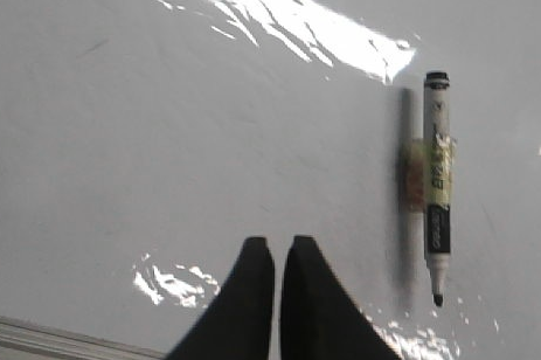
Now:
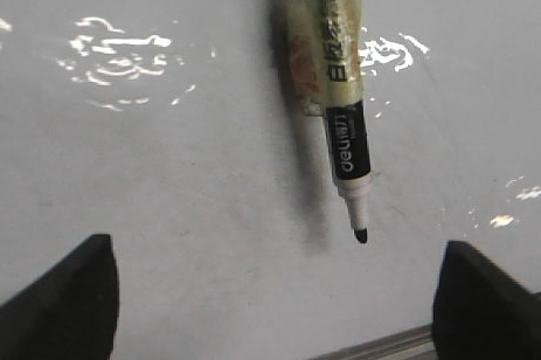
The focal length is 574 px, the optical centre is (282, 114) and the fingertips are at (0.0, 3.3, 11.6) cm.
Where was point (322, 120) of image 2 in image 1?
[422, 214]
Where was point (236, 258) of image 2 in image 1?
[352, 295]
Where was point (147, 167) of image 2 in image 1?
[317, 211]
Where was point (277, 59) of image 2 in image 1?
[398, 176]
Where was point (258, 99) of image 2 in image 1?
[383, 196]
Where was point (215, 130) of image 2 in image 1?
[357, 204]
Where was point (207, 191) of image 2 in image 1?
[345, 241]
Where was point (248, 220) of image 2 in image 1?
[364, 272]
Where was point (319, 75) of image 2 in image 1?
[426, 184]
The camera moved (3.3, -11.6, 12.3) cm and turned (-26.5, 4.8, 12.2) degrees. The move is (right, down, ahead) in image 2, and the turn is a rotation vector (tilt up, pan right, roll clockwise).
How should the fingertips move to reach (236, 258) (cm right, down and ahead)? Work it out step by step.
Same point in image 1: (352, 295)
Lens distortion: small
Without the rotation = (352, 295) rotated by (26.5, -4.8, -12.2) degrees = (309, 12)
Disparity in y = 12 - 258 = -246 px
Pixels from centre = 12 - 114 = -102 px
Depth = (focal length × move down - pixels from centre × move ahead) / disparity = (574 × (-11.6) - (-102) × 12.3) / (-246) = (-6658.4 - (-1254.6)) / (-246) = -5403.8 / (-246) = 22.0 cm
Right of the camera = (x - centre x) × depth / focal length = (236 - 282) × 22.0 / 574 = -1.8 cm
Down from the camera = (y - centre y) × depth / focal length = (258 - 114) × 22.0 / 574 = 5.5 cm
From the fingertips = (right, down, depth) - fingertips = (-1.8, 5.5, 22.0) - (0.0, 3.3, 11.6) = (-1.8, 2.2, 10.4) cm
Would closing now pinch that exact spot? no
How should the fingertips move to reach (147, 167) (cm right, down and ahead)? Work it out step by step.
Same point in image 1: (317, 211)
Lens distortion: small
Without the rotation = (317, 211) rotated by (26.5, -4.8, -12.2) degrees = (260, -63)
Disparity in y = -63 - 167 = -230 px
Pixels from centre = -63 - 114 = -177 px
Depth = (focal length × move down - pixels from centre × move ahead) / disparity = (574 × (-11.6) - (-177) × 12.3) / (-230) = (-6658.4 - (-2177.1)) / (-230) = -4481.3 / (-230) = 19.5 cm
Right of the camera = (x - centre x) × depth / focal length = (147 - 282) × 19.5 / 574 = -4.6 cm
Down from the camera = (y - centre y) × depth / focal length = (167 - 114) × 19.5 / 574 = 1.8 cm
From the fingertips = (right, down, depth) - fingertips = (-4.6, 1.8, 19.5) - (0.0, 3.3, 11.6) = (-4.6, -1.5, 7.9) cm
Would closing now pinch that exact spot? no
